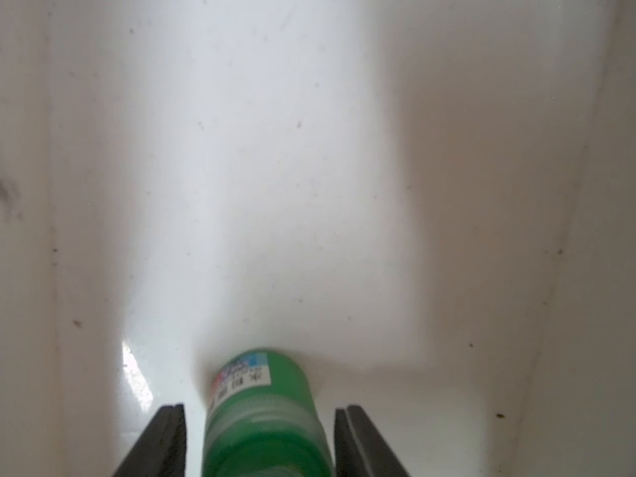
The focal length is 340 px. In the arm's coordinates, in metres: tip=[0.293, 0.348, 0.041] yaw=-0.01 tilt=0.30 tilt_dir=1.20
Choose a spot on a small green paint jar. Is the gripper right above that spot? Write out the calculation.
Small green paint jar: at (266, 455)
Going straight down, the gripper lands at: (269, 427)
Offset right in the picture ≈ -0.002 m
Offset up in the picture ≈ 0.003 m
Picture right, in the arm's axes = (cos(yaw), sin(yaw)) = (cos(-0.01), sin(-0.01)) = (1.000, -0.010)
Picture up, in the arm's axes = (-sin(yaw), cos(yaw)) = (0.010, 1.000)
Move = offset right · picture right + offset up · picture up = -0.002 · (1.000, -0.010) + 0.003 · (0.010, 1.000) = (-0.002, 0.003) m
Target = tip + move = (0.293, 0.348) + (-0.002, 0.003) = (0.291, 0.351) m
Length of the move = √((-0.002)² + 0.003²) = 0.004 m
Lined up (within 0.02 m)? 0.004 < 0.02, so yes
